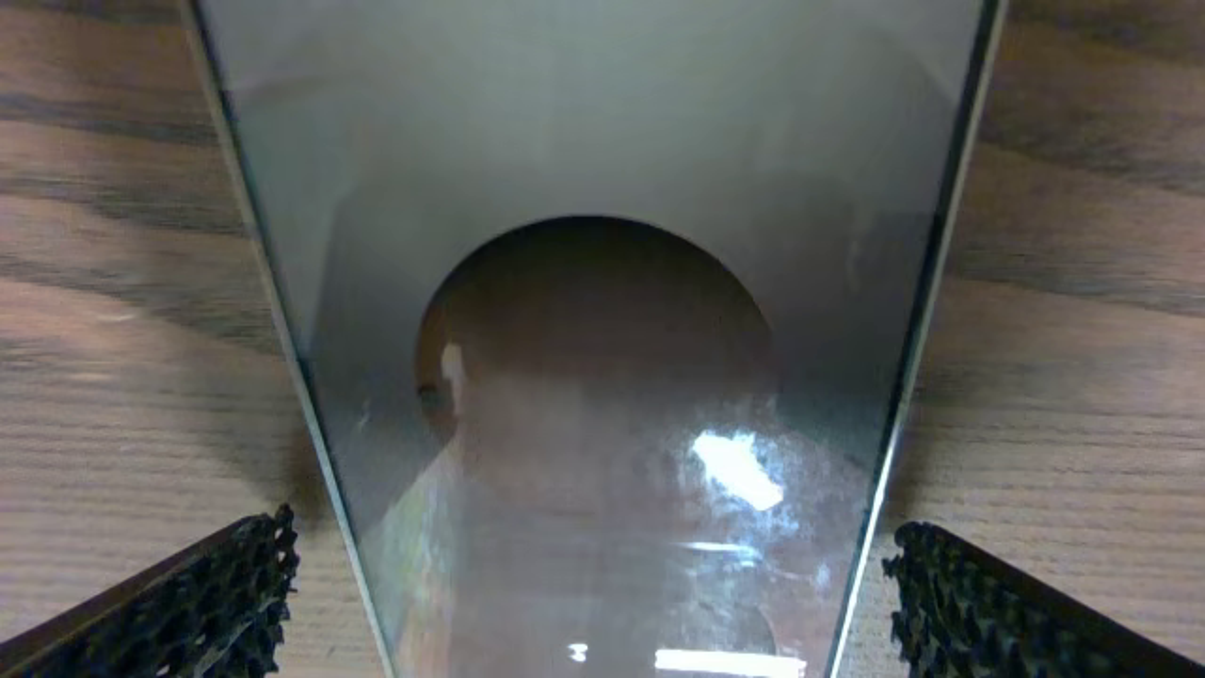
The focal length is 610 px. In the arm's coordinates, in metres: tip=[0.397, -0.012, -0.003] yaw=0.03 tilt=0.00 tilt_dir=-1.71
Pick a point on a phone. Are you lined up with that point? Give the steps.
Phone: pixel (599, 204)
Where the gripper would land: (601, 544)
Gap right in the image ≈ 0.000 m
Gap up in the image ≈ 0.055 m
Image right, in the arm's axes = (cos(yaw), sin(yaw)) = (cos(0.03), sin(0.03)) = (1.000, 0.030)
Image up, in the arm's axes = (-sin(yaw), cos(yaw)) = (-0.030, 1.000)
Move = gap right * image right + gap up * image up = 0.000 * (1.000, 0.030) + 0.055 * (-0.030, 1.000) = (-0.002, 0.055) m
New position = tip + move = (0.397, -0.012) + (-0.002, 0.055) = (0.395, 0.043) m
Distance to move = sqrt((-0.002)^2 + 0.055^2) = 0.055 m
Lined up (within 0.02 m)? 0.055 >= 0.02, so no
